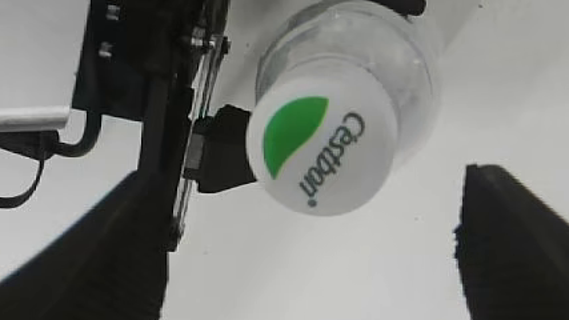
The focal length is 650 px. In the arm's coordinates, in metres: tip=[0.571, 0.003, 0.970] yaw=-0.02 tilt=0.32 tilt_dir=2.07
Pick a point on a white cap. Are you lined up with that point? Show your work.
White cap: at (323, 131)
Where the gripper would land: (327, 186)
Offset right in the picture ≈ 0.000 m
Offset up in the picture ≈ 0.012 m
Picture right, in the arm's axes = (cos(yaw), sin(yaw)) = (cos(-0.02), sin(-0.02)) = (1.000, -0.020)
Picture up, in the arm's axes = (-sin(yaw), cos(yaw)) = (0.020, 1.000)
Move = offset right · picture right + offset up · picture up = 0.000 · (1.000, -0.020) + 0.012 · (0.020, 1.000) = (0.000, 0.012) m
Target = tip + move = (0.571, 0.003) + (0.000, 0.012) = (0.571, 0.015) m
Distance to move = √(0.000² + 0.012²) = 0.012 m
Lined up (within 0.02 m)? 0.012 < 0.02, so yes
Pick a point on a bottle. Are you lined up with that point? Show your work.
Bottle: at (347, 78)
Where the gripper would land: (327, 186)
Offset right in the picture ≈ 0.004 m
Offset up in the picture ≈ 0.022 m
Picture right, in the arm's axes = (cos(yaw), sin(yaw)) = (cos(-0.02), sin(-0.02)) = (1.000, -0.020)
Picture up, in the arm's axes = (-sin(yaw), cos(yaw)) = (0.020, 1.000)
Move = offset right · picture right + offset up · picture up = 0.004 · (1.000, -0.020) + 0.022 · (0.020, 1.000) = (0.004, 0.022) m
Target = tip + move = (0.571, 0.003) + (0.004, 0.022) = (0.575, 0.025) m
Distance to move = √(0.004² + 0.022²) = 0.022 m
Lined up (within 0.02 m)? 0.022 ≥ 0.02, so no
